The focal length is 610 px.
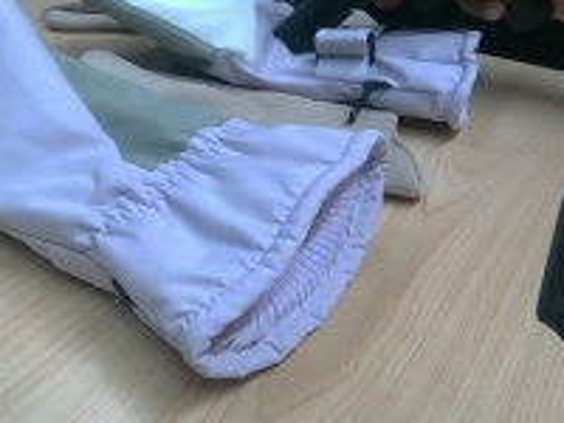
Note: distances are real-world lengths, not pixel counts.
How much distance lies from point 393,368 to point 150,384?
0.070 meters

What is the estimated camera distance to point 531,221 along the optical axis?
26.6 cm

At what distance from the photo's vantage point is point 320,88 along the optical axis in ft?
1.068

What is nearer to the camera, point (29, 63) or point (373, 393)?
point (373, 393)

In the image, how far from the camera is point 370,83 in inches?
12.58

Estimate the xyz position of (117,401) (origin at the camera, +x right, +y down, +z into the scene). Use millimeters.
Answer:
(-44, 50, 160)

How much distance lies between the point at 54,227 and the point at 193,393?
6.5cm

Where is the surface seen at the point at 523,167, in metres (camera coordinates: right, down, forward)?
(0.112, -0.021, 0.307)

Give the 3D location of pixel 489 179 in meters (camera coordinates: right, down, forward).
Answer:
(0.092, -0.015, 0.294)

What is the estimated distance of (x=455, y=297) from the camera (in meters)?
0.217

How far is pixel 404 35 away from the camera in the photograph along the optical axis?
0.328 meters

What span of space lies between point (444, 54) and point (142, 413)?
0.792 ft

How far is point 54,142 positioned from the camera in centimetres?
19.8

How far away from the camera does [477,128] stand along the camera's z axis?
0.341 meters

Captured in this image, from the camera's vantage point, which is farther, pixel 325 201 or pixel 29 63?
pixel 29 63

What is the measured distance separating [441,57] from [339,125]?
0.213ft

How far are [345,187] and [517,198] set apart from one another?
0.389 ft

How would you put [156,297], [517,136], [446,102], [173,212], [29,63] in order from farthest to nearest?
[517,136] > [446,102] > [29,63] > [173,212] > [156,297]

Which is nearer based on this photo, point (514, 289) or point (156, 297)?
point (156, 297)

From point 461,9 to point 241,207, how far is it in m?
0.212

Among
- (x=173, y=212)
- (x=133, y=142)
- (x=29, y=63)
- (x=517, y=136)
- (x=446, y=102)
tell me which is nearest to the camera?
(x=173, y=212)

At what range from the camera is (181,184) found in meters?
0.187

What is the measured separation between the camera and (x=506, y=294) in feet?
0.729
